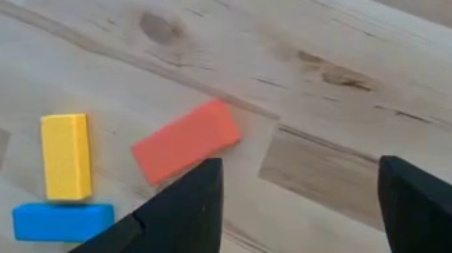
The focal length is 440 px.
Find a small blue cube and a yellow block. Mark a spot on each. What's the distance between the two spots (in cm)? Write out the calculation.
Small blue cube: pixel (46, 221), depth ≈ 31.2 cm
Yellow block: pixel (63, 127), depth ≈ 30.3 cm
Difference across the image ≈ 7.0 cm
Depth difference = 31.2 - 30.3 = 0.9 cm
Total distance = √(difference across the image² + depth difference²) = √(7.0² + 0.9²) = 7.1 cm
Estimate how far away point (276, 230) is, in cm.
29.2
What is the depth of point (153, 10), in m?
0.30
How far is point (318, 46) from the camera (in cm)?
27.7
